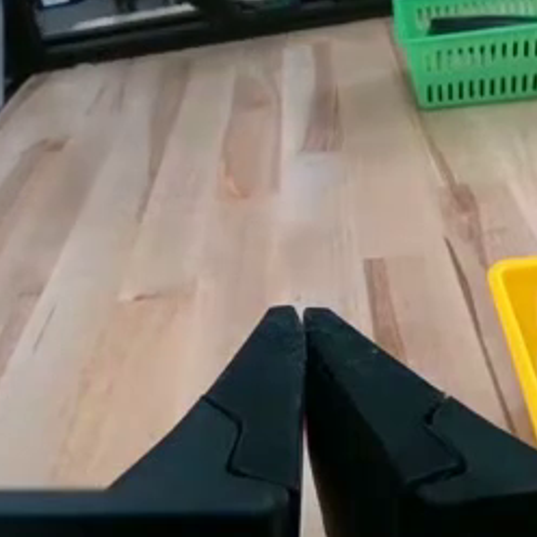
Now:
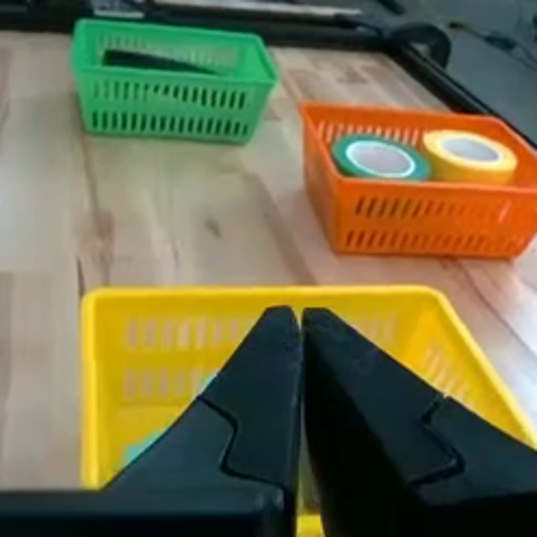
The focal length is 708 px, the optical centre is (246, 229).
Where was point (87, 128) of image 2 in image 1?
[422, 104]
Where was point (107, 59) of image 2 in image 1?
[431, 29]
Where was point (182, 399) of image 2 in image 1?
out of view
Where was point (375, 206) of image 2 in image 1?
out of view
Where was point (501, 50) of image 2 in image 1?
out of view
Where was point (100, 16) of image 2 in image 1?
out of view
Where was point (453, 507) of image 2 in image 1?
on the gripper
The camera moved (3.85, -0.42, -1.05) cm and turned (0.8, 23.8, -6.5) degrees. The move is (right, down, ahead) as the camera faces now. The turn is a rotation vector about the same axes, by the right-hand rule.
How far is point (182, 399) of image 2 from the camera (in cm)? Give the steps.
In image 1: out of view, so can't triangulate
Depth ≈ 30.2 cm
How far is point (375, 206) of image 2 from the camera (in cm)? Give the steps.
In image 1: out of view, so can't triangulate
Depth ≈ 40.6 cm
